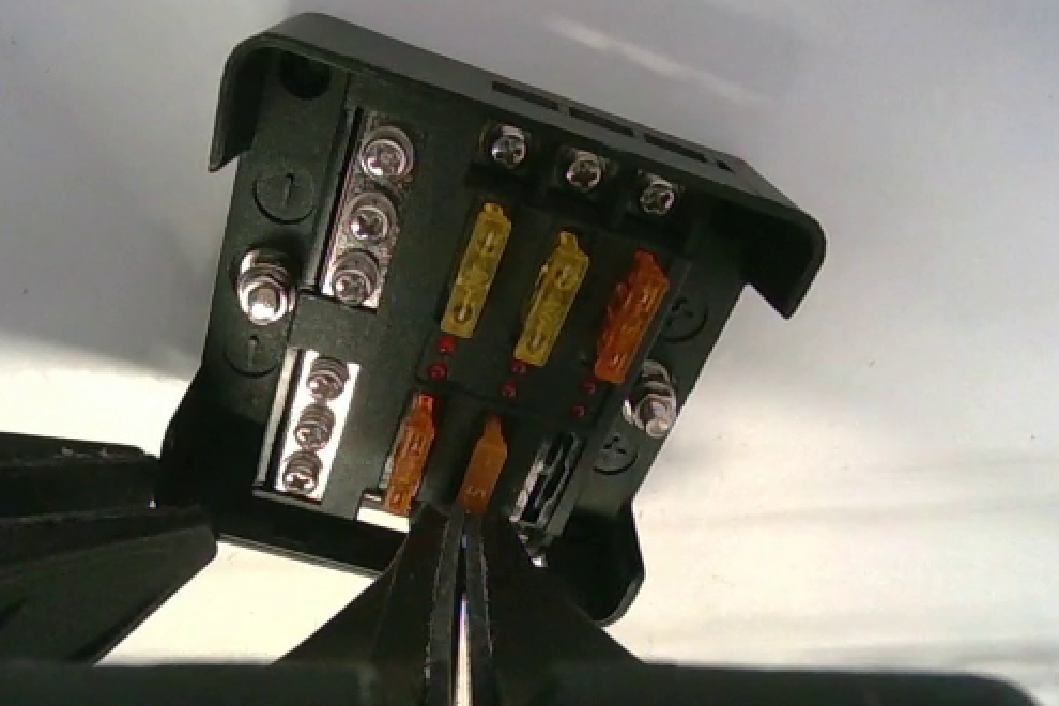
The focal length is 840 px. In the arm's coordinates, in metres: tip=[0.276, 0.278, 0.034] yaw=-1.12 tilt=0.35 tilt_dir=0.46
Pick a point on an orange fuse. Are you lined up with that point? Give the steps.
Orange fuse: pixel (484, 463)
Where the gripper would land: (452, 439)
Gap right in the picture ≈ 0.007 m
Gap up in the picture ≈ 0.017 m, after correcting for the viewing angle (in raw pixels, the point is below the landing spot)
Picture right, in the arm's axes = (cos(yaw), sin(yaw)) = (cos(-1.12), sin(-1.12)) = (0.436, -0.900)
Picture up, in the arm's axes = (-sin(yaw), cos(yaw)) = (0.900, 0.436)
Move = gap right × picture right + gap up × picture up = 0.007 × (0.436, -0.900) + 0.017 × (0.900, 0.436) = (0.018, 0.001) m
New position = tip + move = (0.276, 0.278) + (0.018, 0.001) = (0.294, 0.279) m
Length of the move = √(0.018² + 0.001²) = 0.018 m
Lined up (within 0.02 m)? 0.018 < 0.02, so yes
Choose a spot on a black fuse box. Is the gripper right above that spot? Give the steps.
Black fuse box: pixel (495, 311)
Where the gripper would land: (452, 439)
Gap right in the picture ≈ 0.009 m
Gap up in the picture ≈ 0.041 m
Picture right, in the arm's axes = (cos(yaw), sin(yaw)) = (cos(-1.12), sin(-1.12)) = (0.436, -0.900)
Picture up, in the arm's axes = (-sin(yaw), cos(yaw)) = (0.900, 0.436)
Move = gap right × picture right + gap up × picture up = 0.009 × (0.436, -0.900) + 0.041 × (0.900, 0.436) = (0.041, 0.010) m
New position = tip + move = (0.276, 0.278) + (0.041, 0.010) = (0.317, 0.288) m
Length of the move = √(0.041² + 0.010²) = 0.042 m
Lined up (within 0.02 m)? 0.042 ≥ 0.02, so no
